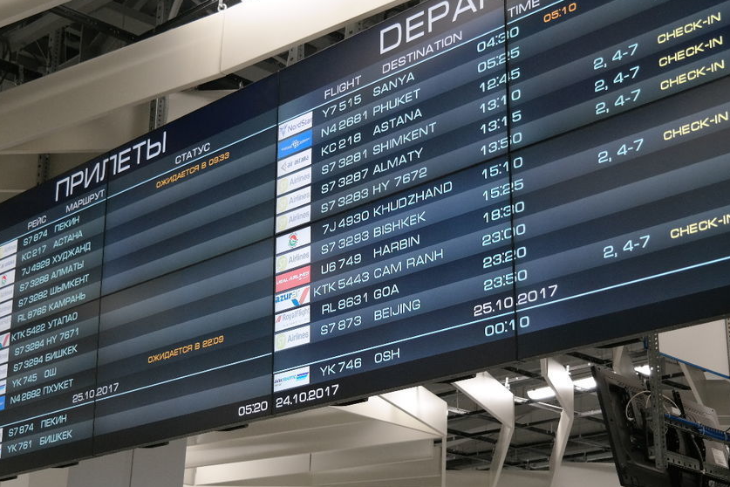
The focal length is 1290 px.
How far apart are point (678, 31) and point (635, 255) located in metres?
0.89

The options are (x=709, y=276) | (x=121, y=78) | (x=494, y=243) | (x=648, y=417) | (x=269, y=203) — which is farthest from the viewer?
(x=648, y=417)

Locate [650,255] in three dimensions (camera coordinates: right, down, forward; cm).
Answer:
(104, 4, 469)

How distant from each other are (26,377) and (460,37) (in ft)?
11.7

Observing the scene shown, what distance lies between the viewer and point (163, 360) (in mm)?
6807

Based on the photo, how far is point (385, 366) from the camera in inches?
218

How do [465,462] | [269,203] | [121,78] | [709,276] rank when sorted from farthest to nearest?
[465,462]
[121,78]
[269,203]
[709,276]

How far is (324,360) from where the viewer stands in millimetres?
5877

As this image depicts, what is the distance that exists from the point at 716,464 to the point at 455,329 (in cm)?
484

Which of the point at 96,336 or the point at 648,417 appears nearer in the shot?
the point at 96,336

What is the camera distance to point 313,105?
253 inches

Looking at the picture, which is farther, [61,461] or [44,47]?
[44,47]

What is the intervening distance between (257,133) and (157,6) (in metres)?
3.48

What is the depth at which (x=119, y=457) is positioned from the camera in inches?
391

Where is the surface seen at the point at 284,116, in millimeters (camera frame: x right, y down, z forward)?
(-408, -646, 6577)

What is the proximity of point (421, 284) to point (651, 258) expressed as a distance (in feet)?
3.85

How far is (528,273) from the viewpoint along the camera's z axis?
16.7 ft

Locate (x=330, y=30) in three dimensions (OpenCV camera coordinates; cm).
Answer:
(-18, -112, 677)

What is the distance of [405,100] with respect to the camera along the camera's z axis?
5901 millimetres

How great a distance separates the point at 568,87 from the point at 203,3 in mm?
4280

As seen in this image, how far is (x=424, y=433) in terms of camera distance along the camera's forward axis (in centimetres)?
1525

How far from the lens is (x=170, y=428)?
662cm

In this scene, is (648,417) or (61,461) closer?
(61,461)
